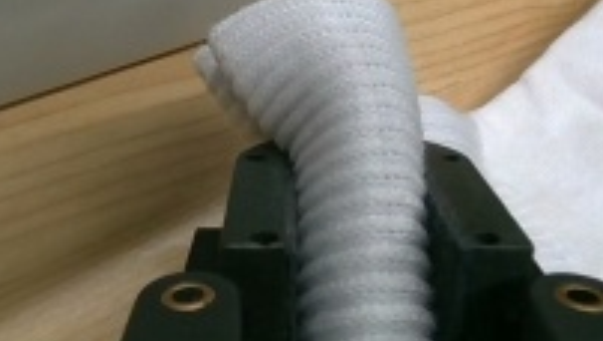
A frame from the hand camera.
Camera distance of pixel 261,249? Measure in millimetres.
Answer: About 77 mm from the camera.
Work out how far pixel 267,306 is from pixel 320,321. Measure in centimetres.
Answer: Just about 1.1 cm.
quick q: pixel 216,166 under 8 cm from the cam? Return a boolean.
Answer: false
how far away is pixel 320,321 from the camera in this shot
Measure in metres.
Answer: I'd say 0.086 m.
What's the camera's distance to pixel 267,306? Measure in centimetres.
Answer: Approximately 7.8 cm.
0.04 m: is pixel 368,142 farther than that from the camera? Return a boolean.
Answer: true
